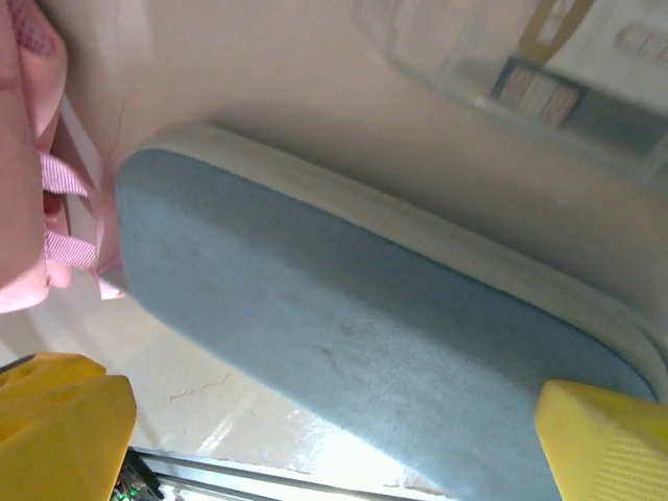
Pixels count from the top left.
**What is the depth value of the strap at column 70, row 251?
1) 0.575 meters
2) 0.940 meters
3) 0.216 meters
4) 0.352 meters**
3) 0.216 meters

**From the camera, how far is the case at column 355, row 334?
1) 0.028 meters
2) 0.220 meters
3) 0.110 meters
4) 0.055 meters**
3) 0.110 meters

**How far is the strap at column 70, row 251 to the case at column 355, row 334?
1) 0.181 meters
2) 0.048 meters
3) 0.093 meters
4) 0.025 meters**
1) 0.181 meters

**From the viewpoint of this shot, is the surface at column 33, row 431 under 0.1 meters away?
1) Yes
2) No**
1) Yes

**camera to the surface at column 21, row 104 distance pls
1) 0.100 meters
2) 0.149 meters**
2) 0.149 meters

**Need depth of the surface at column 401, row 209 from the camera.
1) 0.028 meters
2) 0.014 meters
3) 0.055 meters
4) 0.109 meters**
4) 0.109 meters

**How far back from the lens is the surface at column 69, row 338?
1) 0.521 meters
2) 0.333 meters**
2) 0.333 meters

